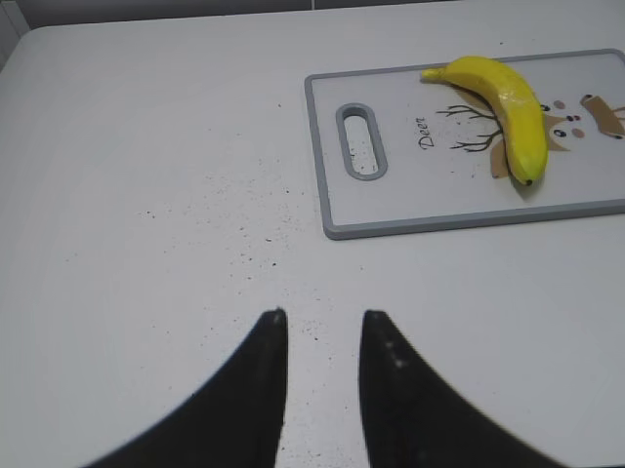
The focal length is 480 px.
<question>Tell me the along-axis distance from the gripper's tips to the cutting board at (x=411, y=150). Round it.</question>
<answer>0.35 meters</answer>
<question>In which direction and by how much should the end effector translate sideways to align with the cutting board at (x=411, y=150)? Round it.</question>
<answer>0.09 meters right</answer>
